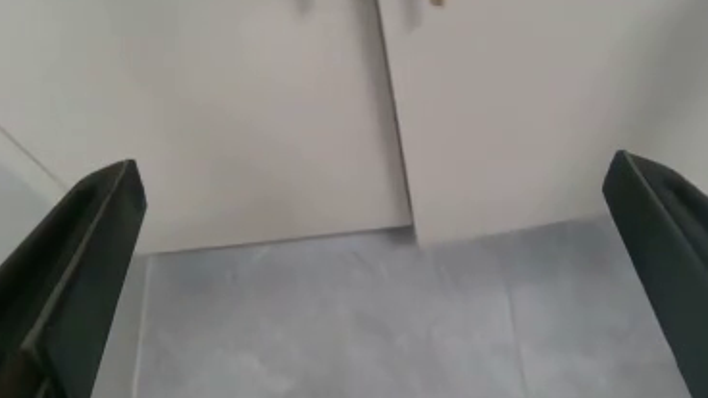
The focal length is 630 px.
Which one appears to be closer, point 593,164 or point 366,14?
point 366,14

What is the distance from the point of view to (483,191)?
82.4 centimetres

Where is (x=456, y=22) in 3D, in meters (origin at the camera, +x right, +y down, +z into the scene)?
(0.092, -0.159, 0.567)

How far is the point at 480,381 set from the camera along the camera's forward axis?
0.876 meters

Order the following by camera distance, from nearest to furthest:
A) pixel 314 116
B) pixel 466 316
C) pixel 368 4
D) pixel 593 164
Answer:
pixel 368 4 → pixel 314 116 → pixel 593 164 → pixel 466 316

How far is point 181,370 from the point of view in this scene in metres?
0.944

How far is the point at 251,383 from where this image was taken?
3.021 feet

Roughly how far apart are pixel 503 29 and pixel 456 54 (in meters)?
0.049

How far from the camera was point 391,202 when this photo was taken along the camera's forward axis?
837mm

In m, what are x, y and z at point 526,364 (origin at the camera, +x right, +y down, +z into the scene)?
(0.240, 0.233, 0.878)

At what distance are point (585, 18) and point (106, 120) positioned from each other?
0.487 metres

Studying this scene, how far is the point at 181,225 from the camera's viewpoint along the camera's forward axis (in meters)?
0.855

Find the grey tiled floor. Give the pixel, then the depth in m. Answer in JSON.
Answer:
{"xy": [353, 372], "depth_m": 0.909}

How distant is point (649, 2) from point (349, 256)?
0.585m

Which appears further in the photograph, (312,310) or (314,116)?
(312,310)

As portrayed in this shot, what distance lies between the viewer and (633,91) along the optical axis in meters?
0.659

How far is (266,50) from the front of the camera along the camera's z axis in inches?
23.01

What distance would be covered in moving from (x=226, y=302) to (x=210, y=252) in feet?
0.321
